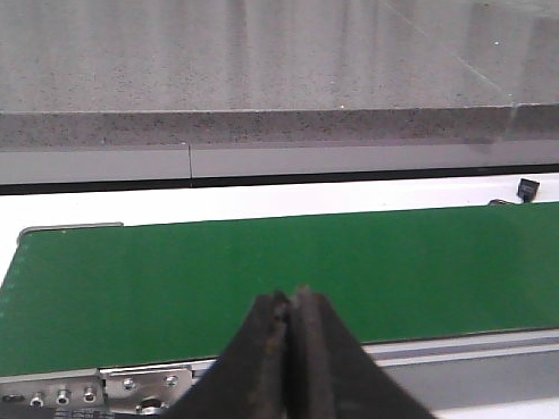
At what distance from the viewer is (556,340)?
0.376 m

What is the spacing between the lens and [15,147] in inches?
23.20

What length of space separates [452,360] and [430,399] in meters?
0.051

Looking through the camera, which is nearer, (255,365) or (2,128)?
(255,365)

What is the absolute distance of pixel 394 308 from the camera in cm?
38.3

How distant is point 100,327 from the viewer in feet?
1.178

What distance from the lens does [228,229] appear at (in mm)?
458

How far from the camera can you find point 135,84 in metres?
0.651

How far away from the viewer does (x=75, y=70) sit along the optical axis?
680 millimetres

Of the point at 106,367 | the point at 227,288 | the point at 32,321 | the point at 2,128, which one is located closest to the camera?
the point at 106,367

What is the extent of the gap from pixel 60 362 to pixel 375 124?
0.425 metres

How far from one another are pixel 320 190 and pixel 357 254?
0.228m

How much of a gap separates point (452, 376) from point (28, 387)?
29.4 cm

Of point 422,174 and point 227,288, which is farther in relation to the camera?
point 422,174

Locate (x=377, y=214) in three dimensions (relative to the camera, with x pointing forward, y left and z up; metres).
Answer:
(0.485, -0.086, -0.004)

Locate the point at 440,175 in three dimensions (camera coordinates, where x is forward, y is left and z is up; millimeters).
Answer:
(697, -202, 43)

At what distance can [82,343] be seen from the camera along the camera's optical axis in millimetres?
347

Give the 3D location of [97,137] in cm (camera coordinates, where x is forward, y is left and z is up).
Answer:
(59.5, 19.3, 7.6)

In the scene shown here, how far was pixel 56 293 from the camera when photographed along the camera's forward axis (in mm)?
386

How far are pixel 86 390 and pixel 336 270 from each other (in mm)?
188

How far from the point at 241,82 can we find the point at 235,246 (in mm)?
299

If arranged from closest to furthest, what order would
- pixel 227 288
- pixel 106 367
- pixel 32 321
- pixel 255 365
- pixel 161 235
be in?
1. pixel 255 365
2. pixel 106 367
3. pixel 32 321
4. pixel 227 288
5. pixel 161 235

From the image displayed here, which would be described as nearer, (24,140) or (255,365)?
(255,365)
